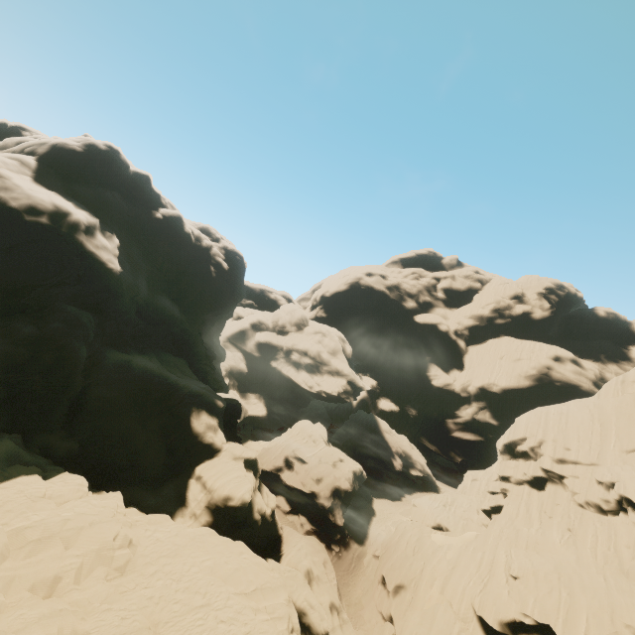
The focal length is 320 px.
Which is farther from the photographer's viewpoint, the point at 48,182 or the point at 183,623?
the point at 48,182

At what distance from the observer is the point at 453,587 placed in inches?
1264

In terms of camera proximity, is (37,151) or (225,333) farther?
(225,333)

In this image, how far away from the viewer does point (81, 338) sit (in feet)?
93.4

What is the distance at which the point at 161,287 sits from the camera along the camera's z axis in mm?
43688

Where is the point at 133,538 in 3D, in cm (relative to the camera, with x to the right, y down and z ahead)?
(-1102, 1322, 1902)

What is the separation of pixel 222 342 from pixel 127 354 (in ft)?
135

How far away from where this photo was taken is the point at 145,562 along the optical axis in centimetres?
1833

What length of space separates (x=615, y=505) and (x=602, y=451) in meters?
6.85

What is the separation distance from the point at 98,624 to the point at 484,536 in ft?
139

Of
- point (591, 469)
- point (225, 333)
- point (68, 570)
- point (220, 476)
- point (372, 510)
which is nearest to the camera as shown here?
point (68, 570)

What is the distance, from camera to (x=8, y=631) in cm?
1206

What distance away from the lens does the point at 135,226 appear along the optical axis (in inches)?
1625

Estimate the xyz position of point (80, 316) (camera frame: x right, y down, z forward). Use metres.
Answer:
(-21.99, -0.14, 29.50)

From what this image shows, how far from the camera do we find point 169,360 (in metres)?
40.1

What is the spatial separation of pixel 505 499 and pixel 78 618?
175 ft

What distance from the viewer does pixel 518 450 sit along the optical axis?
4791 cm

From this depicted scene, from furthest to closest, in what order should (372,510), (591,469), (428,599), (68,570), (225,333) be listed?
(225,333)
(372,510)
(591,469)
(428,599)
(68,570)

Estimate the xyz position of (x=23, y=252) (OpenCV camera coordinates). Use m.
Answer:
(-23.73, -5.24, 25.61)

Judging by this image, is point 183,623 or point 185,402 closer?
point 183,623

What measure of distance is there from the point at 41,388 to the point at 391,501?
53.3 meters

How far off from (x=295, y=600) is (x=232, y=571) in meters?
7.36

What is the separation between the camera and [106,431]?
27.7m
